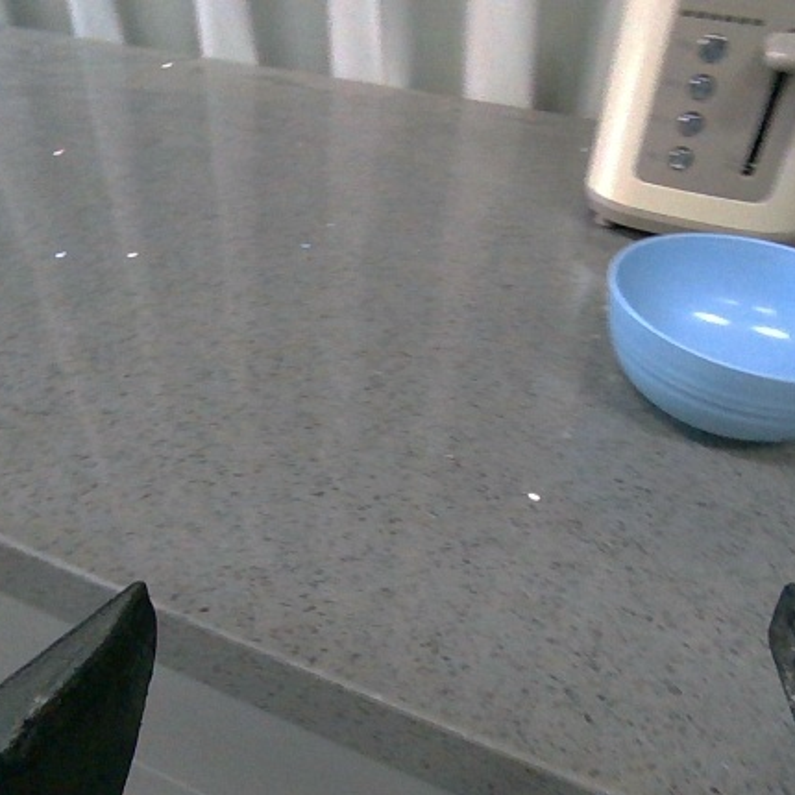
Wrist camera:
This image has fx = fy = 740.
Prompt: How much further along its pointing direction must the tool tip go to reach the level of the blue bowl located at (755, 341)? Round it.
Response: 30cm

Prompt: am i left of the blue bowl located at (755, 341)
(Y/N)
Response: Y

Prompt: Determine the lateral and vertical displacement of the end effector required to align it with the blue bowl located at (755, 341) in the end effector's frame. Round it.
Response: right by 19cm, then down by 8cm

